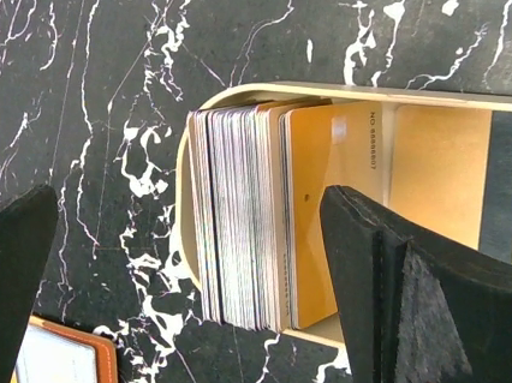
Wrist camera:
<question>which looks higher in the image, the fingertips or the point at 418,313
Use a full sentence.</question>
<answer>The fingertips are higher in the image.</answer>
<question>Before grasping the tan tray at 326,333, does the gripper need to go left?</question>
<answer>no</answer>
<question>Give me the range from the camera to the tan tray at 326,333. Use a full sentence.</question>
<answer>The tan tray at 326,333 is at a depth of 188 millimetres.</answer>
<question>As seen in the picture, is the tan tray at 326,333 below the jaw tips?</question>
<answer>Yes.</answer>
